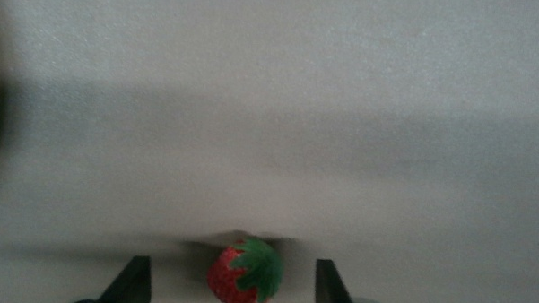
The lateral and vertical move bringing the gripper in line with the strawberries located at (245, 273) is 0.6cm right and 1.3cm up.
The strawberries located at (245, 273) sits 14.6cm from the camera.
